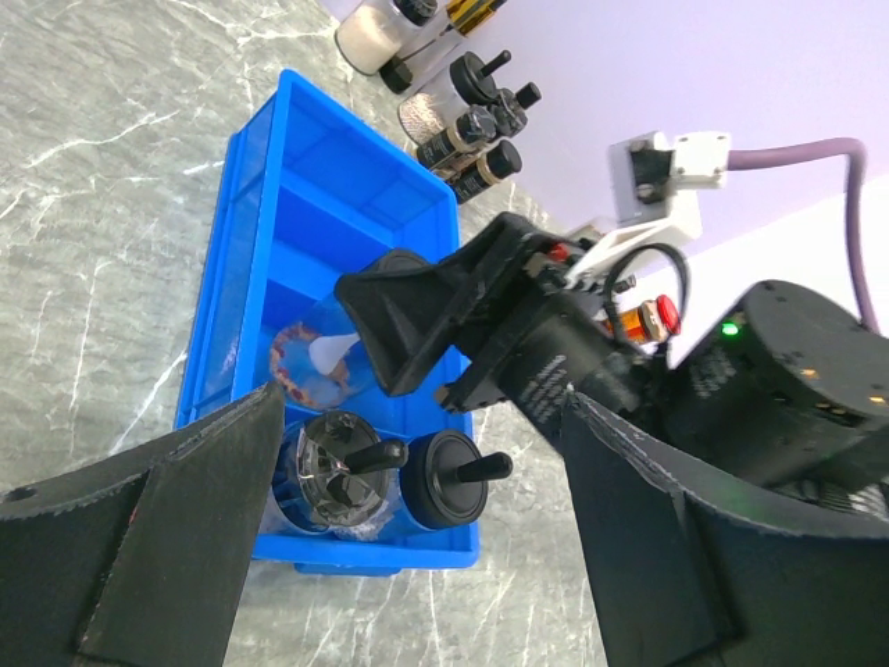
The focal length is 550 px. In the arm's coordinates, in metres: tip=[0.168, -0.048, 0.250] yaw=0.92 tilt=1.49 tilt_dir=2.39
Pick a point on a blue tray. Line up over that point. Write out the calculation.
Blue tray: at (310, 166)
Going straight down, the gripper lands at: (85, 526)
Gap right in the picture ≈ 0.071 m
Gap up in the picture ≈ 0.322 m
Picture right, in the arm's axes = (cos(yaw), sin(yaw)) = (cos(0.92), sin(0.92)) = (0.606, 0.796)
Picture up, in the arm's axes = (-sin(yaw), cos(yaw)) = (-0.796, 0.606)
Move = gap right · picture right + gap up · picture up = 0.071 · (0.606, 0.796) + 0.322 · (-0.796, 0.606) = (-0.213, 0.252) m
New position = tip + move = (0.168, -0.048) + (-0.213, 0.252) = (-0.045, 0.204) m
Distance to move = √((-0.213)² + 0.252²) = 0.330 m
Lined up before the move (within 0.02 m)? 0.330 ≥ 0.02, so no
